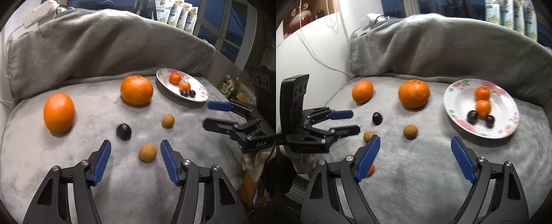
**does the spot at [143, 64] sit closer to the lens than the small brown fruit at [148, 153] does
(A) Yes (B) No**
(B)

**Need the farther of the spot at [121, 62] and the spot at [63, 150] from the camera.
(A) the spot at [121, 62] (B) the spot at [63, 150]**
(A)

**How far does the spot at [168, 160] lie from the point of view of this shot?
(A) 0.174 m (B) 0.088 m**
(B)

